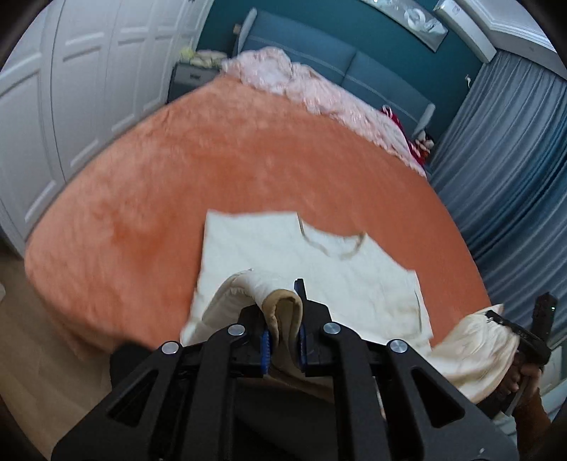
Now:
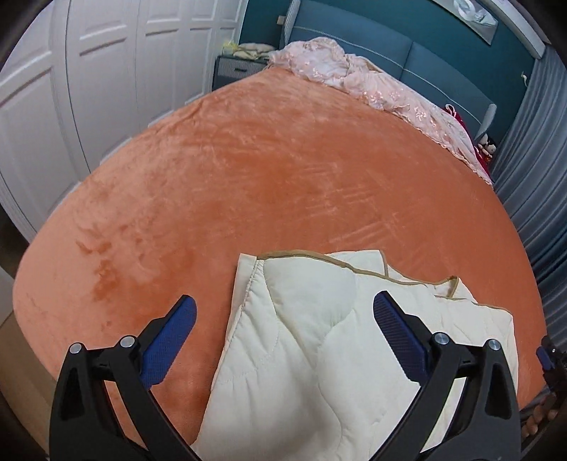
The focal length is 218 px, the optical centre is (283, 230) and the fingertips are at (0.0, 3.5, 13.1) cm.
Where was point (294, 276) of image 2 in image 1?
[239, 227]
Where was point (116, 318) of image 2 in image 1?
[128, 254]
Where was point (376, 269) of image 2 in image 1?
[292, 225]
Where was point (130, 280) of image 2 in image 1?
[136, 231]
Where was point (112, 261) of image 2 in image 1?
[121, 222]
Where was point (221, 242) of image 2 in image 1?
[193, 208]
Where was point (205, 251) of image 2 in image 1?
[183, 213]
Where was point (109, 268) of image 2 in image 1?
[120, 226]
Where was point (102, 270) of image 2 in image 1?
[115, 227]
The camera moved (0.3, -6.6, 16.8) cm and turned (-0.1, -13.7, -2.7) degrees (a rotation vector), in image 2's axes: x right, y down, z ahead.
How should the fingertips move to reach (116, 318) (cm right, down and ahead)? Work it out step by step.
Same point in image 1: (128, 254)
Lens distortion: too large to triangulate
Depth by eye: about 17.0 cm
Right of the camera: about -18.0 cm
Down from the camera: about 9.5 cm
Offset = (right, down, depth) - fingertips = (-18.0, 9.5, 17.0) - (0.0, 3.5, 13.1) = (-18.0, 6.0, 3.9) cm
Is that point where the fingertips would close? no
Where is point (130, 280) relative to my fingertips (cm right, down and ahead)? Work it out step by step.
Same point in image 1: (136, 231)
Lens distortion: significant, but it mostly cancels in the depth
Without the rotation = (136, 231) rotated by (0.1, 13.7, 2.7) degrees = (202, 226)
Shift in x = 202 - 130 = 72 px
Pixels from centre = 202 - 283 = -81 px
Depth = (focal length * move right - pixels from centre * move ahead) / shift = (218 * 0.3 - (-81) * 16.8) / 72 = (65.4 - (-1360.8)) / 72 = 1426.2 / 72 = 19.8 cm
Right of the camera: about -17.3 cm
Down from the camera: about 5.7 cm
Offset = (right, down, depth) - fingertips = (-17.3, 5.7, 19.8) - (0.0, 3.5, 13.1) = (-17.3, 2.2, 6.7) cm
Is that point where the fingertips would close? no
